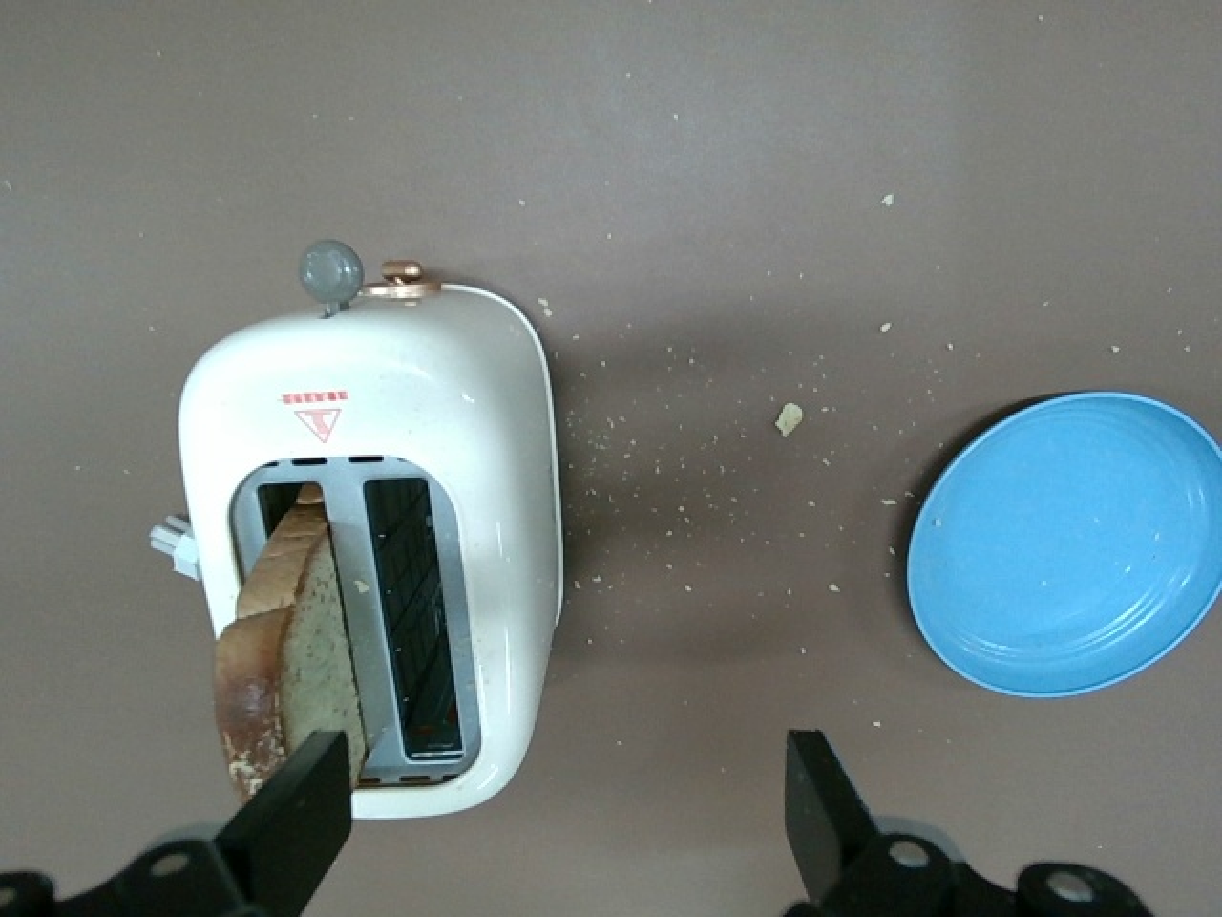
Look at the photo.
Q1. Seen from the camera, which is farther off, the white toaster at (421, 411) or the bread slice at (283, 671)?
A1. the white toaster

